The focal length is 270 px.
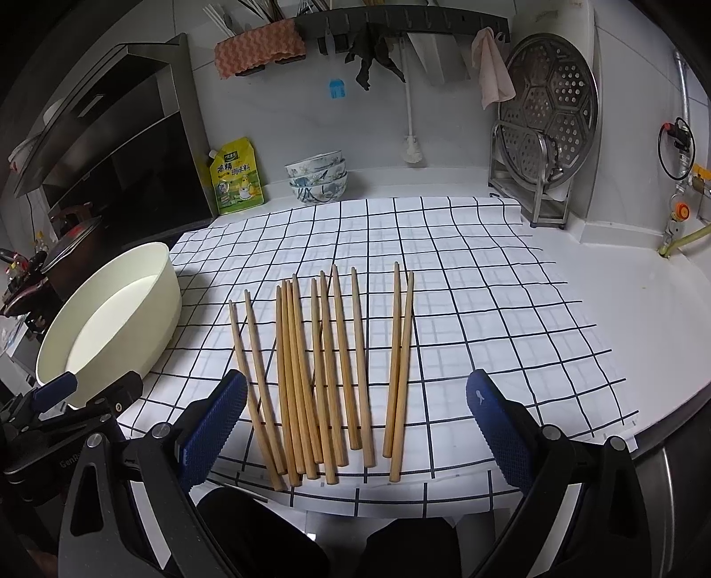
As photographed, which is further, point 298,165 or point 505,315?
point 298,165

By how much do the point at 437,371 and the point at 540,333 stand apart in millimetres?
120

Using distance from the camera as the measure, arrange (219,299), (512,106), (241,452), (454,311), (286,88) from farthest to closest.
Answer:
1. (286,88)
2. (512,106)
3. (219,299)
4. (454,311)
5. (241,452)

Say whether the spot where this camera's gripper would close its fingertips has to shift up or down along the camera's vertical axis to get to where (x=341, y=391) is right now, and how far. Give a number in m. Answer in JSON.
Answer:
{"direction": "down", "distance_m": 0.036}

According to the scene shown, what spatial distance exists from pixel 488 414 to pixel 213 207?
2.242ft

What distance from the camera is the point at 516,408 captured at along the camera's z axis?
75 millimetres

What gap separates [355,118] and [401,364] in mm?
515

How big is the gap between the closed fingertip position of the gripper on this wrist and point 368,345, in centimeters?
12.4

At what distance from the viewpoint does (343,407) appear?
0.207 m

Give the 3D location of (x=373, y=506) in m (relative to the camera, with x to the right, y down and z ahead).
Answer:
(0.011, 0.137, 0.147)

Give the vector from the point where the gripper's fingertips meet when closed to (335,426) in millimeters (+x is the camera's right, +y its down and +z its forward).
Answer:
(-18, 56, 62)

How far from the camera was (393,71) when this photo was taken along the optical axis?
37.4cm

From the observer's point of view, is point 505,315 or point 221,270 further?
point 221,270

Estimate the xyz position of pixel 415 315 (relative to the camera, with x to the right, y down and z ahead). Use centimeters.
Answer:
(5.9, 1.2, 27.4)

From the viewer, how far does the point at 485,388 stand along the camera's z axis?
9.1 centimetres

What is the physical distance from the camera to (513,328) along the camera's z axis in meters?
0.242

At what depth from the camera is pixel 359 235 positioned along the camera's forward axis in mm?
409

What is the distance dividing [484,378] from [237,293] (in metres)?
0.323

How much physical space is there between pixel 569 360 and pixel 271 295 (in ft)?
1.118

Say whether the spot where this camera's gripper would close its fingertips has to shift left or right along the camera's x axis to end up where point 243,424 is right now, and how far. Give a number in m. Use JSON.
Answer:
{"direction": "left", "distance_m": 0.097}

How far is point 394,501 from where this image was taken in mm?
148

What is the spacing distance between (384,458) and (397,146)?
0.576 meters

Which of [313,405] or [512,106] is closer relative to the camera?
[313,405]

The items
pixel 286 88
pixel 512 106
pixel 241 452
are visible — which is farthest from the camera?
pixel 286 88

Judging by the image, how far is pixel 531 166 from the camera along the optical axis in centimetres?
36.3

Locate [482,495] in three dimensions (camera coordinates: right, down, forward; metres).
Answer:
(0.086, 0.131, 0.137)

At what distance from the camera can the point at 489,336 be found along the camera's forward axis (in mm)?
240
